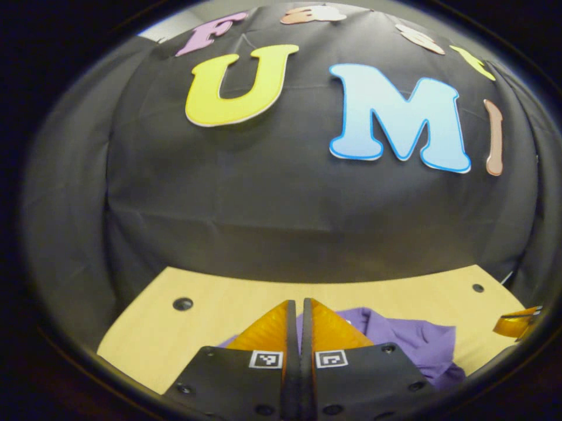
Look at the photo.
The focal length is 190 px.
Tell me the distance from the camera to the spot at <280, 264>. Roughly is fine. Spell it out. forty-nine centimetres
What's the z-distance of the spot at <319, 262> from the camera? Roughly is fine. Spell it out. forty-eight centimetres
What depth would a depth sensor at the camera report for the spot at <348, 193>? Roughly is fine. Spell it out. forty-three centimetres
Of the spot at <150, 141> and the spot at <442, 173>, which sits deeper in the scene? the spot at <150, 141>
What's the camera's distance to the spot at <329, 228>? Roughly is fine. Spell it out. forty-five centimetres
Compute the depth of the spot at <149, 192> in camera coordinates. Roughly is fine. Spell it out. fifty-one centimetres
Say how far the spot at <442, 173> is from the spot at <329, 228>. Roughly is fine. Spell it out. thirty-eight centimetres
